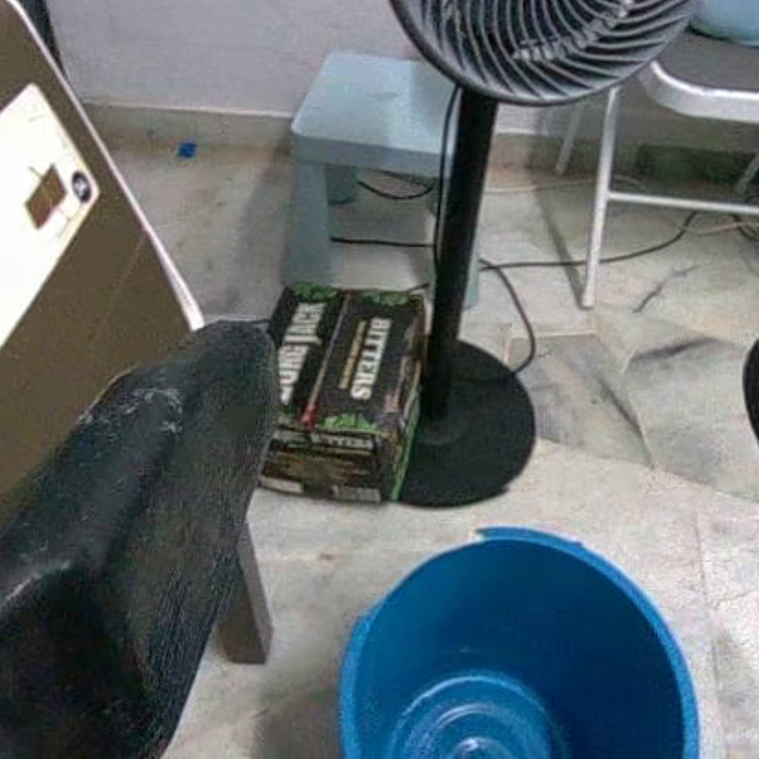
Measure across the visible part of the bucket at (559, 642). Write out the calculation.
True span ≈ 26.0 cm
Edges: (347, 642), (677, 642)
Span in pixels = 677 - 347 = 330 px
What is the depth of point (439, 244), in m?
0.90
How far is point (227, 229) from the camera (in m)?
1.24
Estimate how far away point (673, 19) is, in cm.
56.9
